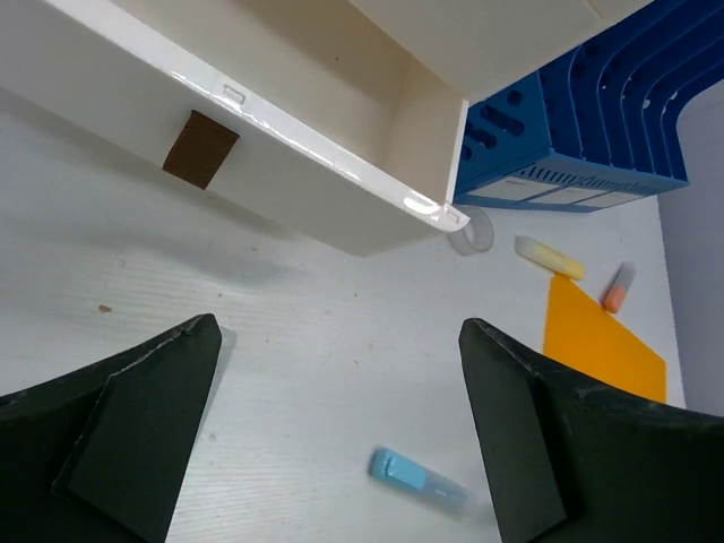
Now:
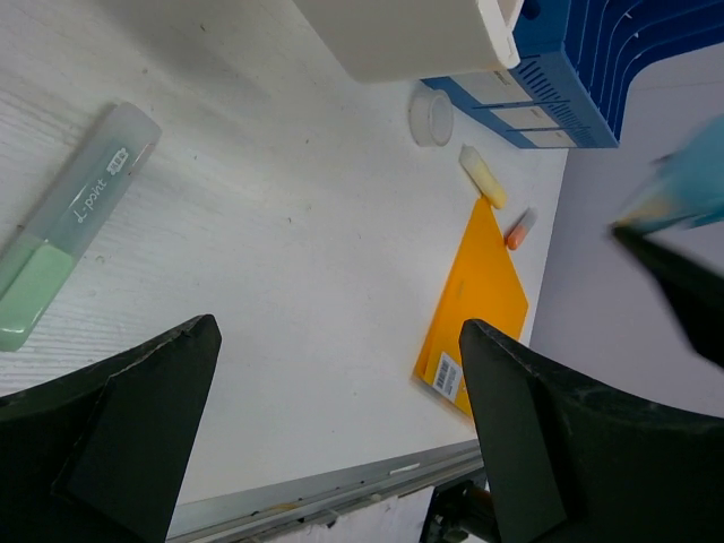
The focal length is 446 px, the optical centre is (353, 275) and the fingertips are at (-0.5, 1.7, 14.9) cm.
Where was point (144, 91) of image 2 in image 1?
[221, 308]
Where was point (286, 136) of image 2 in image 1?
[337, 297]
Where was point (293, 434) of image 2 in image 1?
out of view
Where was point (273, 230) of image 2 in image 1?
[343, 374]
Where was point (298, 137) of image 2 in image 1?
[347, 294]
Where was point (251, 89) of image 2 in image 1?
[299, 275]
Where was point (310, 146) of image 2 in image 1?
[359, 297]
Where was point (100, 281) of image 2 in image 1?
[215, 453]
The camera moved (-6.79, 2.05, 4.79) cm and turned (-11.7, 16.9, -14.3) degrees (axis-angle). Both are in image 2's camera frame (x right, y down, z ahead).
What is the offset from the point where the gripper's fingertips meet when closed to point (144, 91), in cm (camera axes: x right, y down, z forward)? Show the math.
Same point in image 1: (221, 308)
Lens distortion: small
Corrected for the turn = (221, 308) rotated by (11.7, -16.9, 14.3) degrees = (64, 157)
Disparity in x = 64 - 144 = -80 px
Pixels from centre = 64 - 353 = -289 px
Depth = (focal length * move right - pixels from centre * move ahead) / disparity = (446 * (-6.79) - (-289) * 4.79) / (-80) = (-3028.34 - (-1384.31)) / (-80) = -1644.03 / (-80) = 20.6 cm
Right of the camera ~ -9.8 cm
Down from the camera ~ -8.7 cm
Offset = (right, down, depth) - fingertips = (-9.8, -8.7, 20.6) - (-0.5, 1.7, 14.9) = (-9.3, -10.4, 5.7) cm
Would closing now pinch that exact spot? no
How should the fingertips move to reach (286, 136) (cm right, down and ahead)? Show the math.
Same point in image 1: (337, 297)
Lens distortion: small
Corrected for the turn = (337, 297) rotated by (11.7, -16.9, 14.3) degrees = (206, 182)
Disparity in x = 206 - 286 = -80 px
Pixels from centre = 206 - 353 = -147 px
Depth = (focal length * move right - pixels from centre * move ahead) / disparity = (446 * (-6.79) - (-147) * 4.79) / (-80) = (-3028.34 - (-704.13)) / (-80) = -2324.21 / (-80) = 29.1 cm
Right of the camera = (x - centre x) * depth / focal length = (286 - 353) * 29.1 / 446 = -4.4 cm
Down from the camera = (y - centre y) * depth / focal length = (136 - 275) * 29.1 / 446 = -9.1 cm
Offset = (right, down, depth) - fingertips = (-4.4, -9.1, 29.1) - (-0.5, 1.7, 14.9) = (-3.9, -10.8, 14.2) cm
Would closing now pinch that exact spot? no
